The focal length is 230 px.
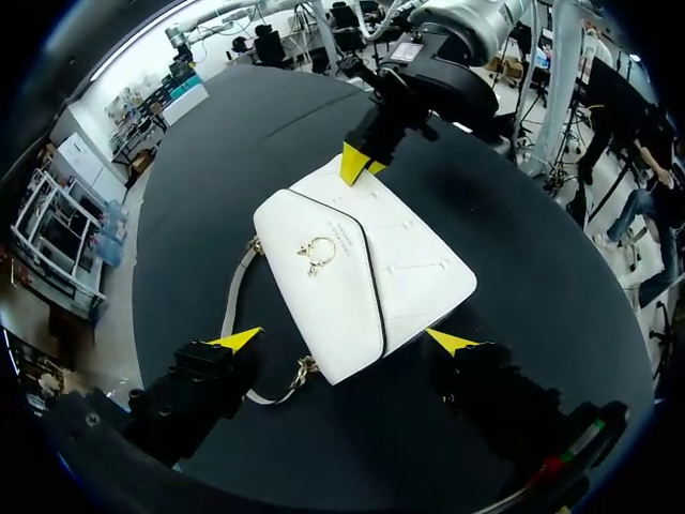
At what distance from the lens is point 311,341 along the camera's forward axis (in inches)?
6.40

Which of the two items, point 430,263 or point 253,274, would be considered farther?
point 253,274

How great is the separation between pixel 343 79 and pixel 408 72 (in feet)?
6.441

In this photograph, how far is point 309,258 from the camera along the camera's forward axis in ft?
0.610

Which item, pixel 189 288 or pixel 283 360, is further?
pixel 189 288

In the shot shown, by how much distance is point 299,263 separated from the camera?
0.188 m

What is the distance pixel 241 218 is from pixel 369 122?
22.9 cm

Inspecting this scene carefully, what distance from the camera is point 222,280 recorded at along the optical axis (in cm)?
27.1

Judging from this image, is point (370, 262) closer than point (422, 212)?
Yes

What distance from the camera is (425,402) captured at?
162mm

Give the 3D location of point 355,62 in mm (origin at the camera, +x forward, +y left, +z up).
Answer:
(125, -10, 144)

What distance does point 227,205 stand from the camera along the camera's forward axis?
0.338m

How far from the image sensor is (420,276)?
15.7 centimetres

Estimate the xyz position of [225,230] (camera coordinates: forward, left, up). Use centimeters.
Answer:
(31.1, 17.8, 3.6)

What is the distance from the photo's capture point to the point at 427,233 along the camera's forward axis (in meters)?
0.170

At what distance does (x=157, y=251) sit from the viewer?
344mm

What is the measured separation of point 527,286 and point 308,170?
0.329 metres

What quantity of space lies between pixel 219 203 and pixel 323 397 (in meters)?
0.338

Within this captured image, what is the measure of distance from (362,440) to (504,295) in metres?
0.198

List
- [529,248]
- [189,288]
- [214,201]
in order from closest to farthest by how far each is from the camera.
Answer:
[529,248] < [189,288] < [214,201]

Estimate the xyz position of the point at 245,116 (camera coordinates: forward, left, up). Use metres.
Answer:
(0.521, 0.278, 0.398)

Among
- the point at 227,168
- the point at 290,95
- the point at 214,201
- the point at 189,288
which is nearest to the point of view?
the point at 189,288

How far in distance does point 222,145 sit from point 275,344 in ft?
1.649
